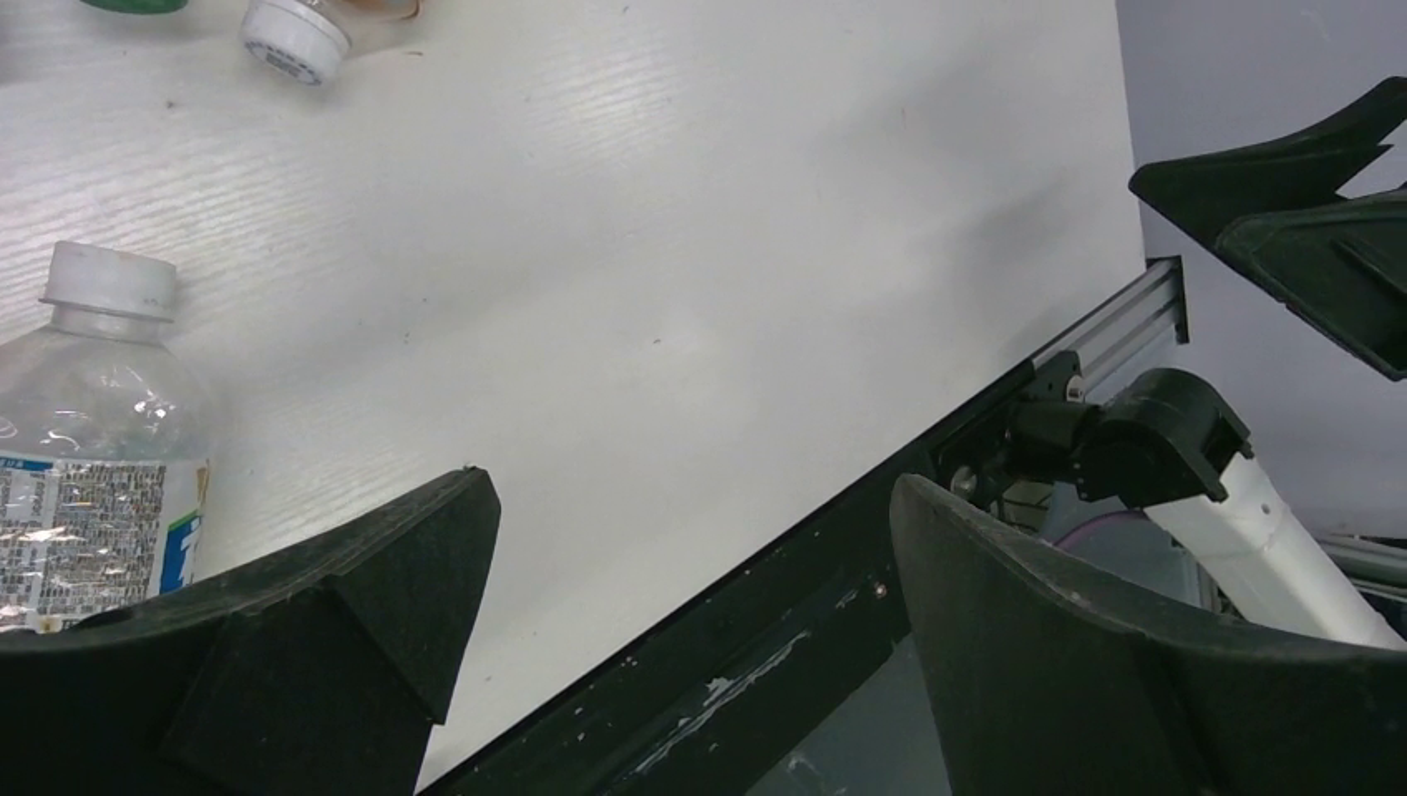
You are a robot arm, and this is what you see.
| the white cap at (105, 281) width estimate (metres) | 0.018 |
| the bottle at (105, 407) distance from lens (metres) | 0.210 |
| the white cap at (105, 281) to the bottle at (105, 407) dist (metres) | 0.038 |
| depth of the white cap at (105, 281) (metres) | 0.214 |
